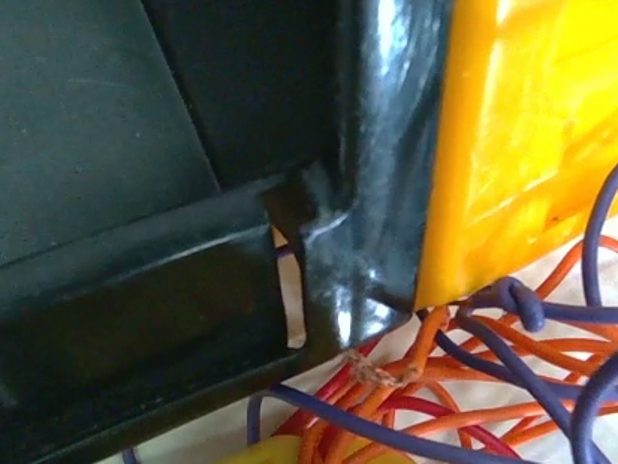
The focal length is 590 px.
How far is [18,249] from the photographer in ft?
0.333

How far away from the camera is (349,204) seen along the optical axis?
0.193 ft

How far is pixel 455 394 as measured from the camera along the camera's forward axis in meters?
0.111

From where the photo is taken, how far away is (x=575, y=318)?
0.079 m

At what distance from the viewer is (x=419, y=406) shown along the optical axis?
0.335 ft

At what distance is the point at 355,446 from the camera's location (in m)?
0.080

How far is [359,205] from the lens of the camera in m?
0.059

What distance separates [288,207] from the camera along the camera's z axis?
0.059m

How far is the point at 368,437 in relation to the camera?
0.242 feet
